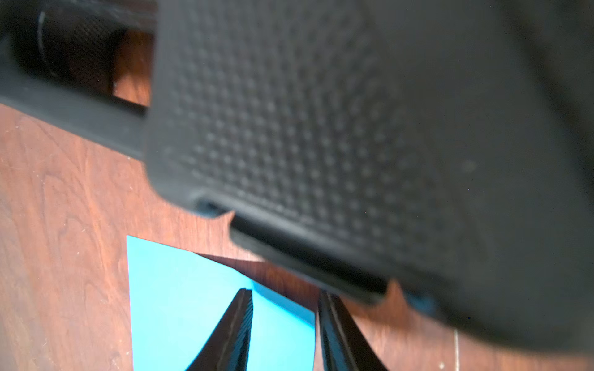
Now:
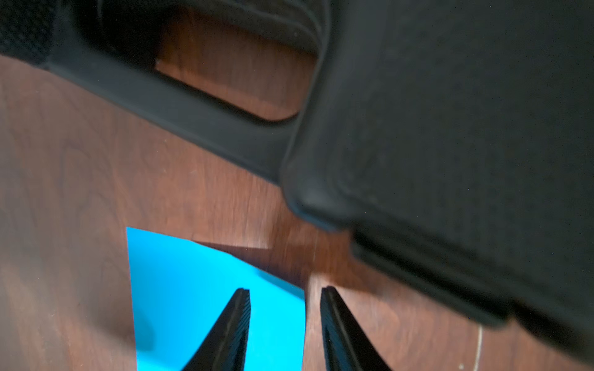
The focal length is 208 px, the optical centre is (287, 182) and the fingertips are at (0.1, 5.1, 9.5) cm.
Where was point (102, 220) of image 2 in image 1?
[81, 243]
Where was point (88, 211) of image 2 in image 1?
[68, 235]
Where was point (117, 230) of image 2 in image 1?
[94, 252]
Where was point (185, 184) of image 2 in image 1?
[150, 198]
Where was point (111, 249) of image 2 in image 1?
[91, 271]
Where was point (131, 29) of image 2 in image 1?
[77, 56]
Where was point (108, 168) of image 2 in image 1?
[82, 191]
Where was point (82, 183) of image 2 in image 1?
[61, 208]
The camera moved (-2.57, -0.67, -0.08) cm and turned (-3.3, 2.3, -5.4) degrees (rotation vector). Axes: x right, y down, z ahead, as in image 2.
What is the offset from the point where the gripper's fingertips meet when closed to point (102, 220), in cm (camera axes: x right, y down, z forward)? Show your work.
In image 1: (81, 243)
Lens distortion: small
Corrected for the turn = (81, 243) rotated by (3.3, -2.3, 5.4) degrees = (62, 212)
Disparity in x = 62 - 102 = -40 px
Pixels from centre = 62 - 287 = -225 px
Depth = (focal length * move right - pixels from centre * move ahead) / disparity = (208 * (-2.57) - (-225) * (-0.08)) / (-40) = (-534.56 - 18) / (-40) = -552.56 / (-40) = 13.8 cm
Right of the camera = (x - centre x) * depth / focal length = (102 - 287) * 13.8 / 208 = -12.3 cm
Down from the camera = (y - centre y) * depth / focal length = (220 - 182) * 13.8 / 208 = 2.5 cm
From the fingertips = (right, down, depth) - fingertips = (-12.3, 2.5, 13.8) - (0.1, 5.1, 9.5) = (-12.4, -2.6, 4.3) cm
Would the fingertips close on that exact spot? no
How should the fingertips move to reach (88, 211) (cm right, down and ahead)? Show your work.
In image 1: (68, 235)
Lens distortion: small
Corrected for the turn = (68, 235) rotated by (3.3, -2.3, 5.4) degrees = (48, 203)
Disparity in x = 48 - 88 = -40 px
Pixels from centre = 48 - 287 = -239 px
Depth = (focal length * move right - pixels from centre * move ahead) / disparity = (208 * (-2.57) - (-239) * (-0.08)) / (-40) = (-534.56 - 19.12) / (-40) = -553.68 / (-40) = 13.8 cm
Right of the camera = (x - centre x) * depth / focal length = (88 - 287) * 13.8 / 208 = -13.2 cm
Down from the camera = (y - centre y) * depth / focal length = (211 - 182) * 13.8 / 208 = 1.9 cm
From the fingertips = (right, down, depth) - fingertips = (-13.2, 1.9, 13.8) - (0.1, 5.1, 9.5) = (-13.3, -3.2, 4.3) cm
Would the fingertips close on that exact spot? no
